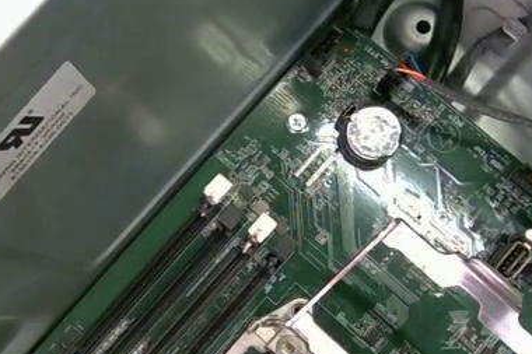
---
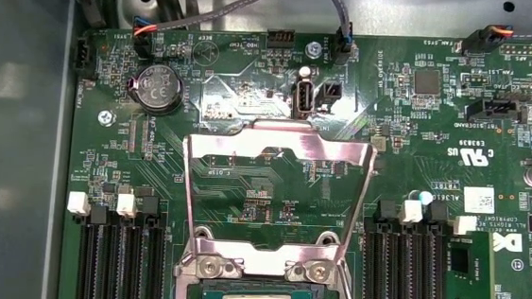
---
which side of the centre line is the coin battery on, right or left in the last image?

Left

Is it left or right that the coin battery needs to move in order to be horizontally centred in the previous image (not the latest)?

Left

